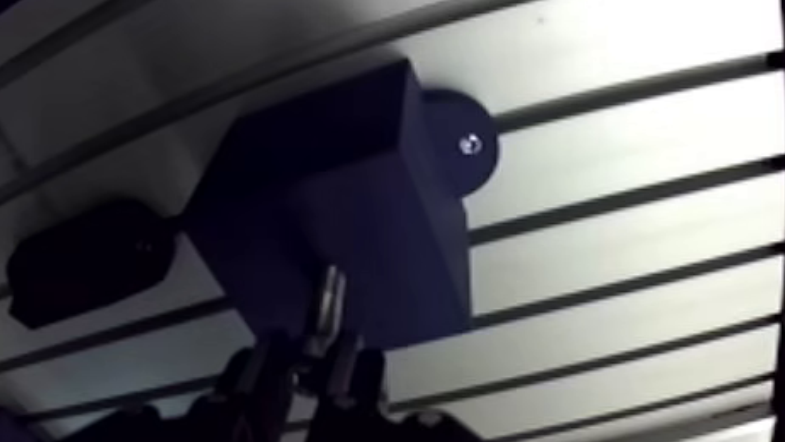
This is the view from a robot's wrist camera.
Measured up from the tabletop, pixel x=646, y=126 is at 0 mm.
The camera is 229 mm above the tabletop.
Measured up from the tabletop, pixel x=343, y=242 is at 70 mm.
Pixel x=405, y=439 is 154 mm above the tabletop.
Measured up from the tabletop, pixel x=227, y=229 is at 70 mm.
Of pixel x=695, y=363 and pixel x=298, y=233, pixel x=695, y=363 is lower.
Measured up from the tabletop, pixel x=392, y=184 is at 70 mm.
